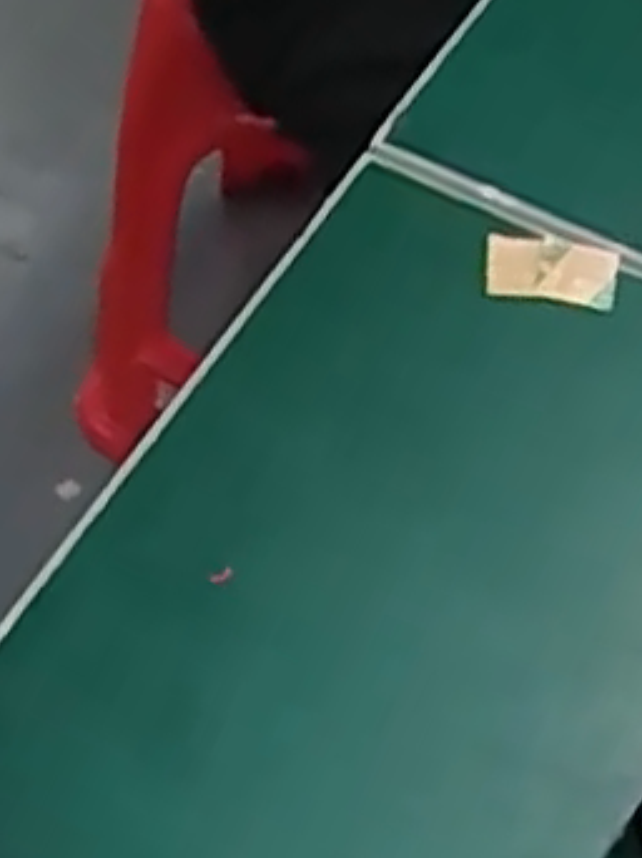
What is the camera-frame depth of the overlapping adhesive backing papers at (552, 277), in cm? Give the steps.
Opposite edges: (484, 262), (617, 279)
Actual size parallel to the image plane ≈ 2.6 cm
Size in the image = √((617 - 484)² + (279 - 262)²) = 134 px
Focal length ≈ 1490 px
Distance from the camera = focal length · actual size / size in the image = 1490 · 2.6 / 134 = 28.9 cm
